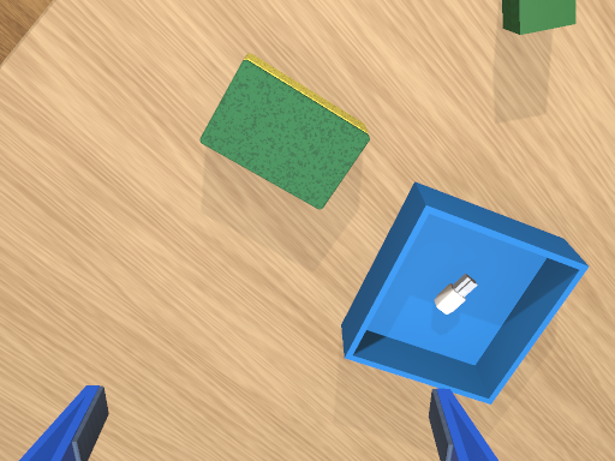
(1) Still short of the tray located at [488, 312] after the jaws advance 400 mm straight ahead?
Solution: no
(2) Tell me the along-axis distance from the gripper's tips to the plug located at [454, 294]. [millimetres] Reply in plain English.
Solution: Approx. 269 mm.
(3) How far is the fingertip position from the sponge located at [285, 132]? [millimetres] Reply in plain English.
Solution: The fingertips are 250 mm from the sponge located at [285, 132].
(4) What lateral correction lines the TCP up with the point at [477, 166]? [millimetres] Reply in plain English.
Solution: Roughly 137 mm to the right for the point at [477, 166].
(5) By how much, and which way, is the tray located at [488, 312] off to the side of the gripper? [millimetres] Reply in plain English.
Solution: About 163 mm to the right.
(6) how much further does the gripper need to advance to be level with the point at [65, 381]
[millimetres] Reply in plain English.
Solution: Around 287 mm to go.
